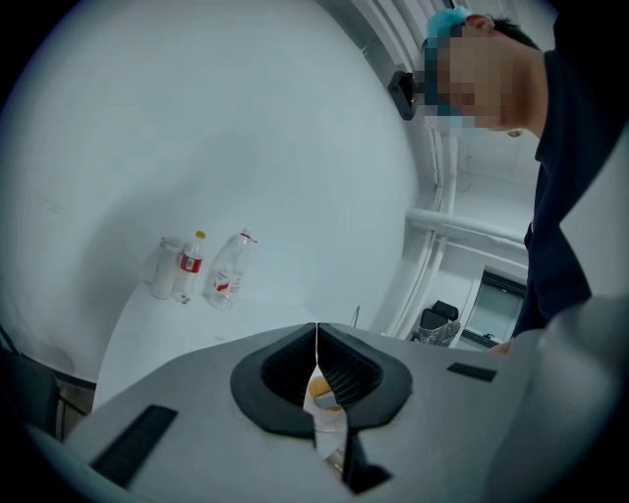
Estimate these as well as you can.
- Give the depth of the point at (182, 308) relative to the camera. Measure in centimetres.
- 36.3 cm
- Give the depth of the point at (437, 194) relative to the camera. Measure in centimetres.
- 169.1 cm
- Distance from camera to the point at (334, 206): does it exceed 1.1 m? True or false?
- false
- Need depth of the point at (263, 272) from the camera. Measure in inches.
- 25.4 in
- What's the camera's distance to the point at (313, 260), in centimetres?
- 83.6 cm
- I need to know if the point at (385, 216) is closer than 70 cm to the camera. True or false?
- false
